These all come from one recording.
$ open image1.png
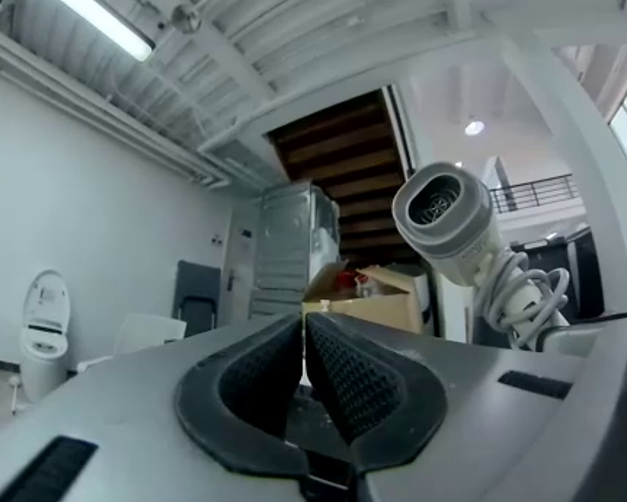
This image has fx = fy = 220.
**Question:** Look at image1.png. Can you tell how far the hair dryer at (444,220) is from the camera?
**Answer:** 0.13 metres

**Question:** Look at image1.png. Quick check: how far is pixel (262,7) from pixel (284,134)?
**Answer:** 1.23 metres

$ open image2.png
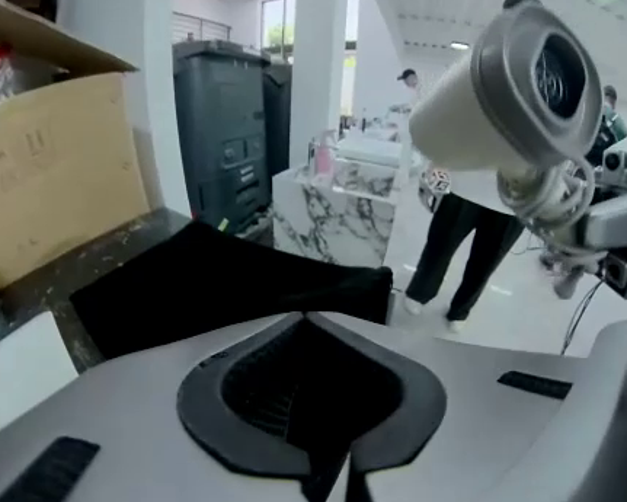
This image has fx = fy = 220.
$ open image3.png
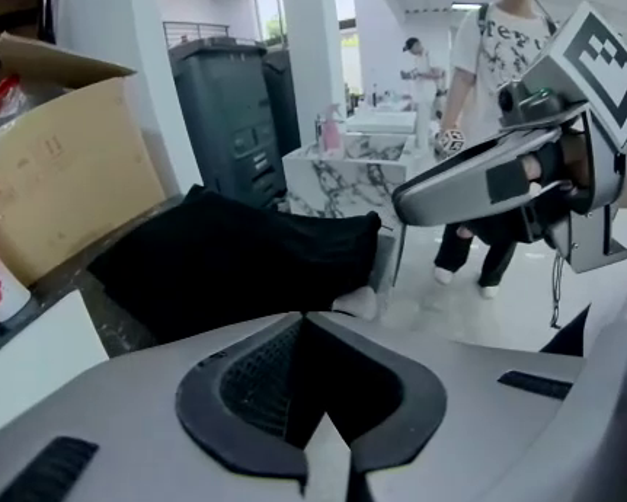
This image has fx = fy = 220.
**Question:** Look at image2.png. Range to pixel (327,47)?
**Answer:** 0.82 metres

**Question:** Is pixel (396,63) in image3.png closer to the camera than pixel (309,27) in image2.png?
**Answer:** No

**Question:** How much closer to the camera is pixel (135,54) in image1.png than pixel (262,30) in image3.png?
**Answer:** 3.27 metres

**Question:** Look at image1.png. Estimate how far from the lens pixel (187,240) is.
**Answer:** 2.54 metres

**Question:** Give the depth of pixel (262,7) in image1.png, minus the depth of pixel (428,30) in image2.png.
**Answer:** -1.63 metres

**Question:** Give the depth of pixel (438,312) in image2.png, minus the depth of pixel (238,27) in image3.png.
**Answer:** -2.69 metres

